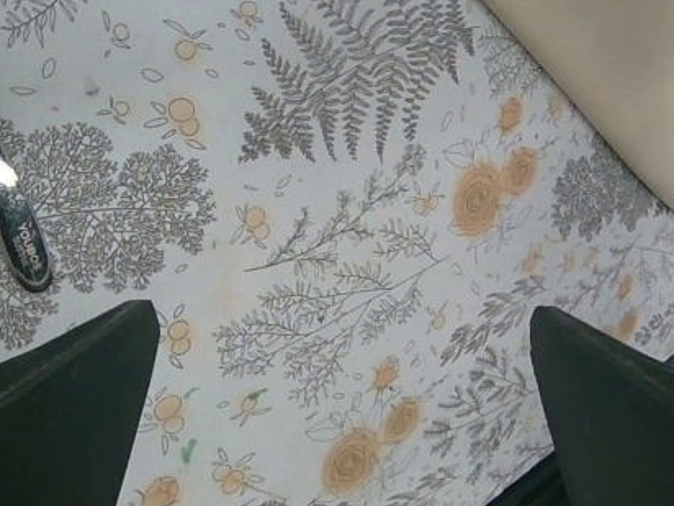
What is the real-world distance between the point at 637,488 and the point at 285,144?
229 millimetres

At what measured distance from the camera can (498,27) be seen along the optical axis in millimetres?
364

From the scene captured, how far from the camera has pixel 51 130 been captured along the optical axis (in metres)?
0.23

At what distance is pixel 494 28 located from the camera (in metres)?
0.36

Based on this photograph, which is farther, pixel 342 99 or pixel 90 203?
pixel 342 99

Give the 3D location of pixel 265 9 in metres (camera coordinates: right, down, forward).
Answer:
(-0.031, -0.105, 0.274)

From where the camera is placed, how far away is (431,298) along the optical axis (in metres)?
0.38

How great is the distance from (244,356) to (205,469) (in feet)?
0.19

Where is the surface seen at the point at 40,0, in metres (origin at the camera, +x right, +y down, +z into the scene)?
(-0.104, -0.088, 0.223)

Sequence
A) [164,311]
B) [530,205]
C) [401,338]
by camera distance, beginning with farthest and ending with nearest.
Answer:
[530,205]
[401,338]
[164,311]

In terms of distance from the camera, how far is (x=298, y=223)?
0.31 meters

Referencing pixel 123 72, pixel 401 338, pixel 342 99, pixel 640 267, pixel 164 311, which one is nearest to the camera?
pixel 123 72

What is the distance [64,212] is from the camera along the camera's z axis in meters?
0.24

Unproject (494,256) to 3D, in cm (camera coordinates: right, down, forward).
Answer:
(10.1, 0.2, 41.0)

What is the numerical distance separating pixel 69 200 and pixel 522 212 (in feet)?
0.92

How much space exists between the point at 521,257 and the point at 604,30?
16.0 cm

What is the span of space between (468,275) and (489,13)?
15.5 centimetres

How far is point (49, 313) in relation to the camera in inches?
9.87

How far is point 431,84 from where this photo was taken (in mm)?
342

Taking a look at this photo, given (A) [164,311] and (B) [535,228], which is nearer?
(A) [164,311]

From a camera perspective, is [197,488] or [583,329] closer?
[583,329]

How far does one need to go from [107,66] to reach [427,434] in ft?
0.95

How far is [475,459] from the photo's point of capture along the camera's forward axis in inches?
17.74
